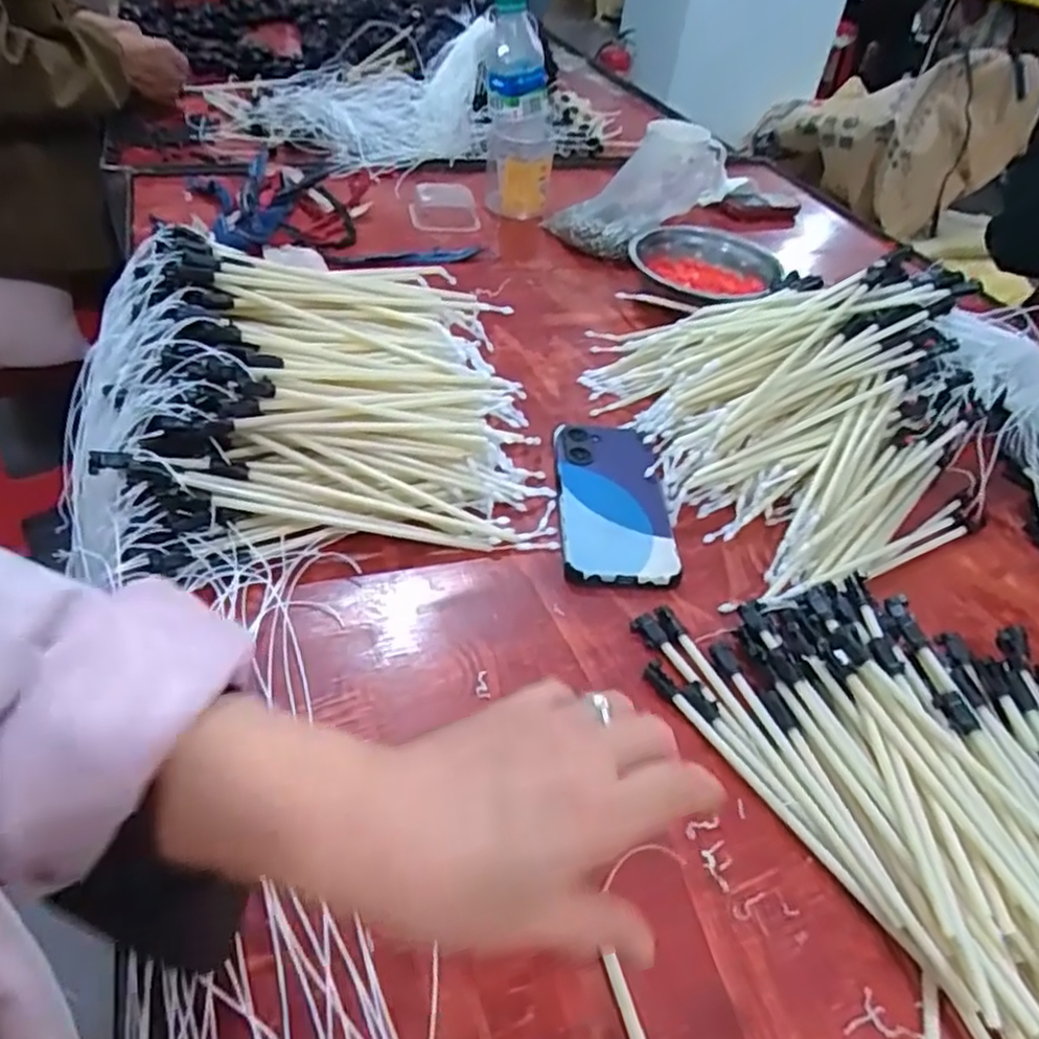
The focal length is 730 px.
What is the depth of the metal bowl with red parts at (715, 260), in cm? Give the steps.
Edge pixels: (628, 245), (780, 283)
Real size parallel to the image plane ≈ 17.1 cm
Size in pixels = √((780 − 628)² + (283 − 245)²) = 157 px
Depth = focal length × real size / size in pixels = 730 × 17.1 / 157 = 79.5 cm
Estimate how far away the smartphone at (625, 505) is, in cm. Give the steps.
Edge pixels: (617, 427), (617, 585)
Real size parallel to the image plane ≈ 11.5 cm
Size in pixels = 585 − 427 = 158 px
Depth = focal length × real size / size in pixels = 730 × 11.5 / 158 = 53.1 cm
